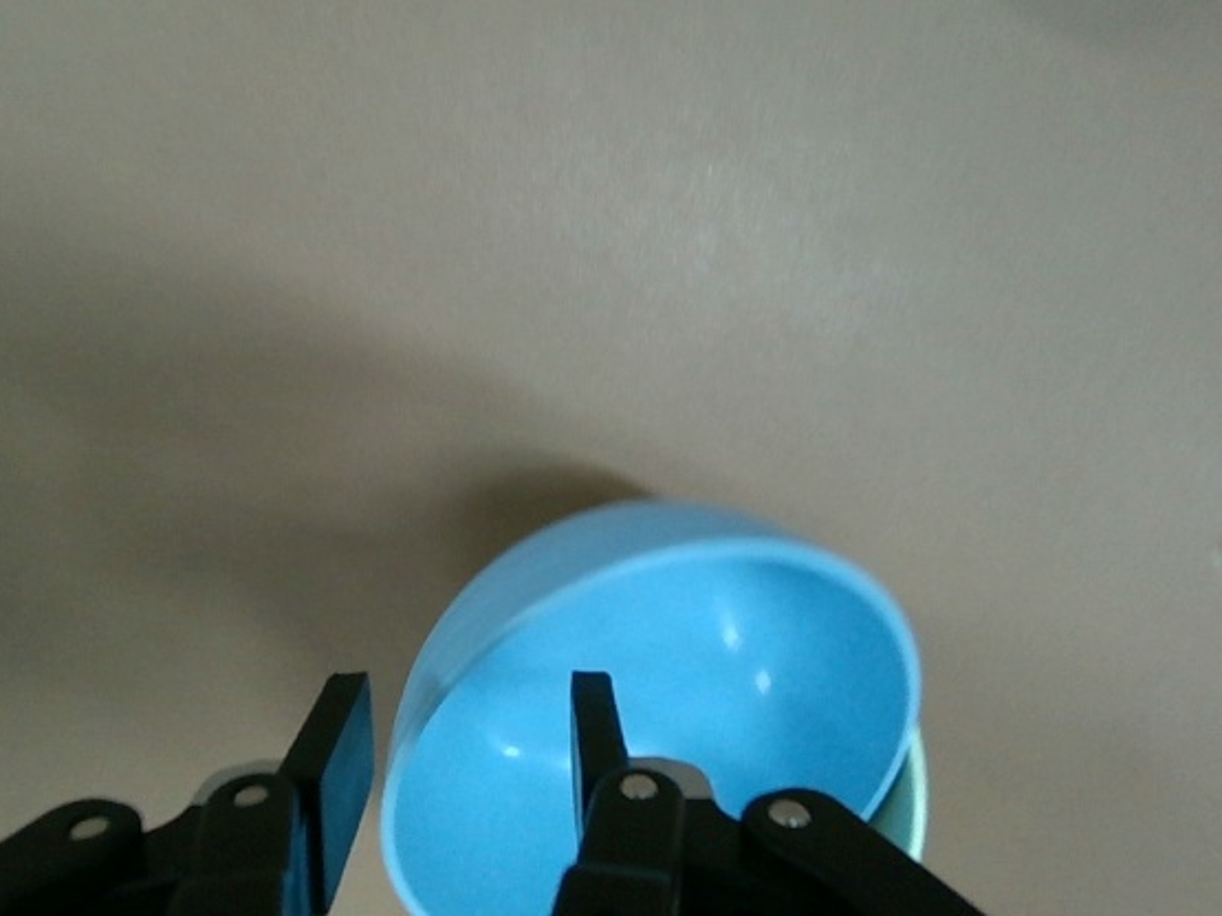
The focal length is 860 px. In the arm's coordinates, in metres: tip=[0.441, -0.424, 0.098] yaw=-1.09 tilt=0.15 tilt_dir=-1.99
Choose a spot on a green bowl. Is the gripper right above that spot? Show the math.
Green bowl: pixel (919, 802)
Spot straight below the gripper: (467, 665)
Offset right in the image ≈ 0.124 m
Offset up in the image ≈ -0.067 m
Image right, in the arm's axes = (cos(yaw), sin(yaw)) = (cos(-1.09), sin(-1.09)) = (0.462, -0.887)
Image up, in the arm's axes = (-sin(yaw), cos(yaw)) = (0.887, 0.462)
Move = offset right × image right + offset up × image up = 0.124 × (0.462, -0.887) + (-0.067) × (0.887, 0.462) = (-0.002, -0.141) m
Goal = tip + move = (0.441, -0.424) + (-0.002, -0.141) = (0.439, -0.565) m
Distance to move = √((-0.002)² + (-0.141)²) = 0.141 m
Lined up (within 0.02 m)? 0.141 ≥ 0.02, so no
